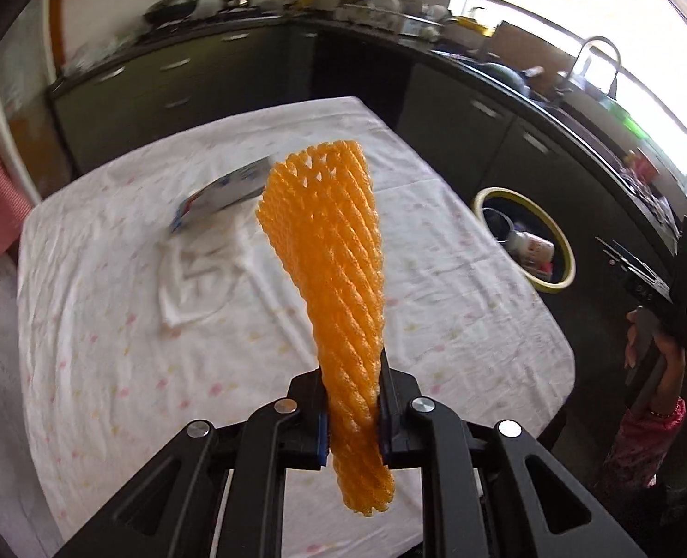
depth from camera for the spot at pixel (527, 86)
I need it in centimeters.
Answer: 69.4 cm
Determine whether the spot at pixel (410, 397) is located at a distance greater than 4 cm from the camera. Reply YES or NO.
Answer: YES
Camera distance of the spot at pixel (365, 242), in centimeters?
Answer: 8.7 cm
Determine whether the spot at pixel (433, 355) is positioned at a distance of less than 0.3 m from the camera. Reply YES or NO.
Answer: YES
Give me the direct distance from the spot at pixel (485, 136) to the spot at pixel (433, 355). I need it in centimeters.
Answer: 77.7 cm
